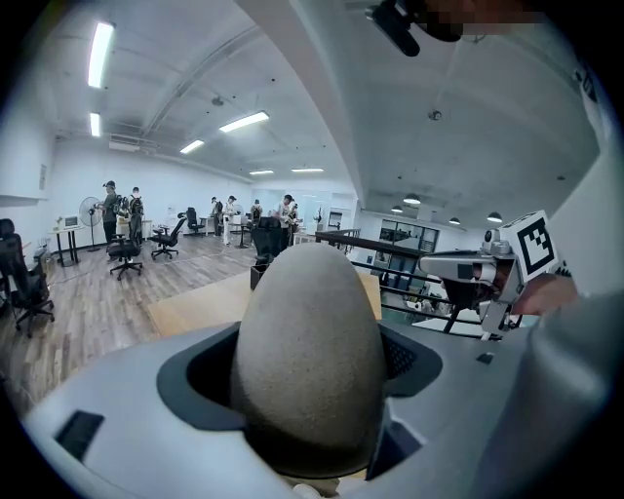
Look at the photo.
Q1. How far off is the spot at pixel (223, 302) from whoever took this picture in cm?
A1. 54

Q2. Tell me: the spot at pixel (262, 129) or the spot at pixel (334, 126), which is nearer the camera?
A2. spot at pixel (334, 126)

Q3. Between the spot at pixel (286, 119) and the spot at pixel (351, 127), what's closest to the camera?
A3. spot at pixel (351, 127)

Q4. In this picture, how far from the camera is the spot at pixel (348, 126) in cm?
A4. 126

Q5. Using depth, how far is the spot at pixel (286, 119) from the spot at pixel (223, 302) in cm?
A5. 433

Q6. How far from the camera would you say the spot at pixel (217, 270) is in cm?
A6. 247

